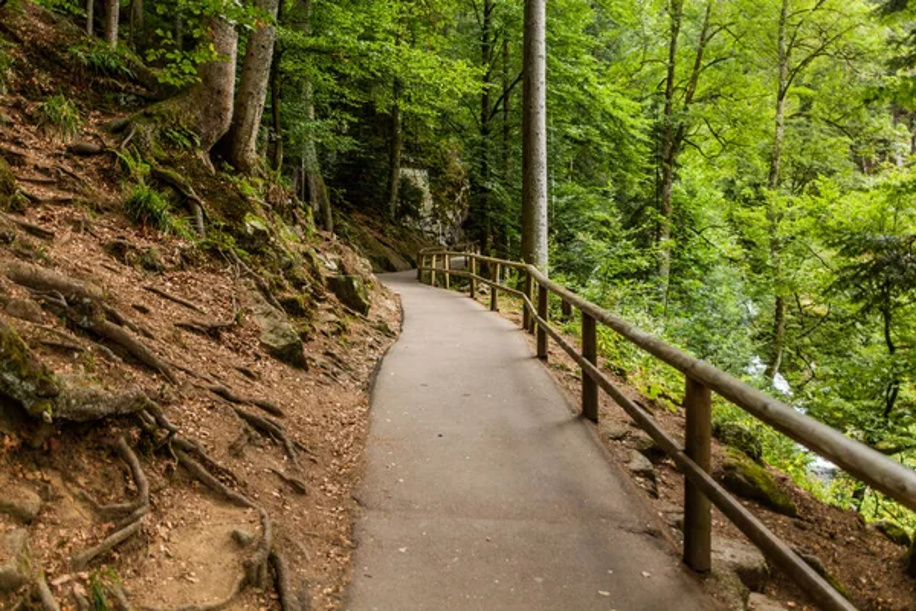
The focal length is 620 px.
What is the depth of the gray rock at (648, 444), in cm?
546.5
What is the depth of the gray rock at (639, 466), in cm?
492.6
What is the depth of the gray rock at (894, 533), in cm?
548.4
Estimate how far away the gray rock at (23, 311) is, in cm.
375.2
